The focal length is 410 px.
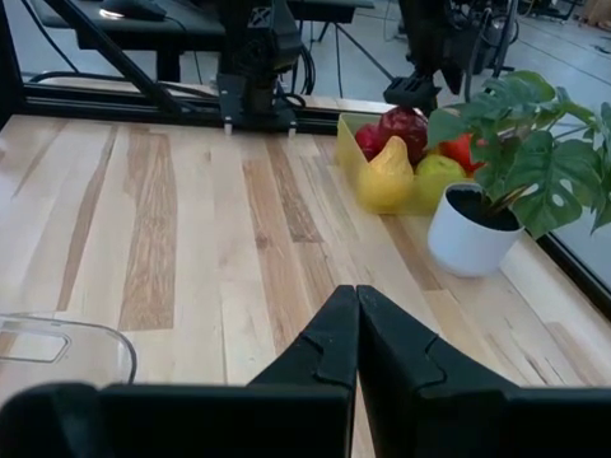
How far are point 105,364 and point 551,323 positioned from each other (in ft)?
1.504

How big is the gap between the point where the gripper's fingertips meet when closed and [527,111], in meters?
0.337

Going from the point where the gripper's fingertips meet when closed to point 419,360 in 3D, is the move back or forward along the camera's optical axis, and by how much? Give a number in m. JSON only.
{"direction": "back", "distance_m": 0.044}

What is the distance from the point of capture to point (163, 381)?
0.332 meters

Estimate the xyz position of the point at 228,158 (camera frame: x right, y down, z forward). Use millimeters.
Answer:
(-114, -105, 618)

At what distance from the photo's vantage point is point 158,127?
0.654 metres

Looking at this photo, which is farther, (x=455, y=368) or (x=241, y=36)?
(x=241, y=36)

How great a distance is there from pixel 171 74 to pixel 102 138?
40.5 centimetres

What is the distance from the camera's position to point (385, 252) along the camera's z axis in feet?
1.663

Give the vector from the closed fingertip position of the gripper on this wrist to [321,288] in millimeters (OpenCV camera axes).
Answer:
(4, 44, 333)

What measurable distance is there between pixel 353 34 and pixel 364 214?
4830 millimetres

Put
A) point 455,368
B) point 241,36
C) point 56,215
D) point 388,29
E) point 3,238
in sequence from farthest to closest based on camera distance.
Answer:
point 388,29 → point 241,36 → point 56,215 → point 3,238 → point 455,368

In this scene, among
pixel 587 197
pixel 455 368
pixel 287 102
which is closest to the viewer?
pixel 455 368

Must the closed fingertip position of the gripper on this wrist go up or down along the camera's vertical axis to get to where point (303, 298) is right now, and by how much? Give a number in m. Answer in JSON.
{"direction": "down", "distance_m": 0.052}

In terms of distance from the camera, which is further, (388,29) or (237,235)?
(388,29)

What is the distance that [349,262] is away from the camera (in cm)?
48.3

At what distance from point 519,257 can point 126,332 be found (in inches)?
19.10

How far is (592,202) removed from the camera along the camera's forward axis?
1.173 ft

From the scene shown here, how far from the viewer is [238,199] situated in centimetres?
54.4

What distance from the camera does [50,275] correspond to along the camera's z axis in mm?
395

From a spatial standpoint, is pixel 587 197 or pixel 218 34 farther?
pixel 218 34

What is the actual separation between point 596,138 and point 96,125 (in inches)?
25.26

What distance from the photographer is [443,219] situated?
18.53 inches

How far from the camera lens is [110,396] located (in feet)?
0.117

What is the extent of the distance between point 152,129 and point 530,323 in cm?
58.7

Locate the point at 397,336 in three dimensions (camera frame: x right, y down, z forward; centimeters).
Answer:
(1.7, 1.9, 7.4)

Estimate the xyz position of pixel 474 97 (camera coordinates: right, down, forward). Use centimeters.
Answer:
(16.5, -12.9, 39.9)
